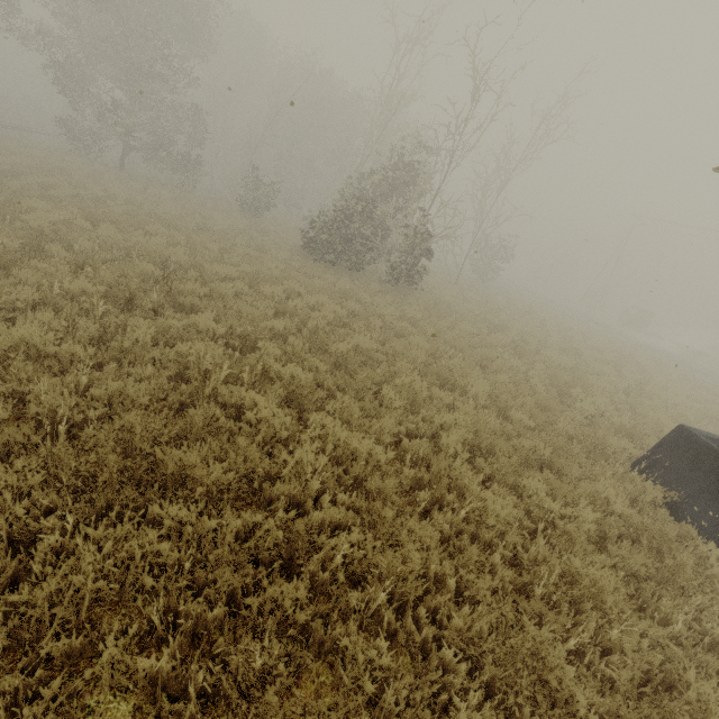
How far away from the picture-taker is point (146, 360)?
5.53 metres

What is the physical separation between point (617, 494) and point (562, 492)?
4.83 feet

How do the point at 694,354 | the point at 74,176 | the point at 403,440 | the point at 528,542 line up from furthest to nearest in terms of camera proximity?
the point at 694,354 → the point at 74,176 → the point at 403,440 → the point at 528,542

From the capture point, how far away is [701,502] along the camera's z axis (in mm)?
5836

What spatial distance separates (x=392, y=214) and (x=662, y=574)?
15346mm

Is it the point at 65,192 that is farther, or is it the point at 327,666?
the point at 65,192

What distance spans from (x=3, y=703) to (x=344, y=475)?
3.16m

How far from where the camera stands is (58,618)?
241 cm

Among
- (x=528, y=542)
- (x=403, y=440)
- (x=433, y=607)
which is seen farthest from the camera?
(x=403, y=440)

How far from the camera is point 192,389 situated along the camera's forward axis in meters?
5.13

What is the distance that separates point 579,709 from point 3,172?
68.3 feet

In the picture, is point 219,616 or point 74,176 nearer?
point 219,616

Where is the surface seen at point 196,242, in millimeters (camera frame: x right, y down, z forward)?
(-5577, -4005, 12266)

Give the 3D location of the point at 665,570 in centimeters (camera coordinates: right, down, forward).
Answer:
(396, 272, 464)

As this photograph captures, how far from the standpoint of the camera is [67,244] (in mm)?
9305

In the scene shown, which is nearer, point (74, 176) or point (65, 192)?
point (65, 192)

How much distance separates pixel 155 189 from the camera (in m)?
22.0

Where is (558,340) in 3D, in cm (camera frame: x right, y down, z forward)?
(979, -91, 1766)

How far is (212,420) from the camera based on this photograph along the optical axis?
452cm

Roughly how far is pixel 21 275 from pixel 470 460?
322 inches

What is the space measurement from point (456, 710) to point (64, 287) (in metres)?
7.91

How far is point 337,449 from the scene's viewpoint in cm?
475
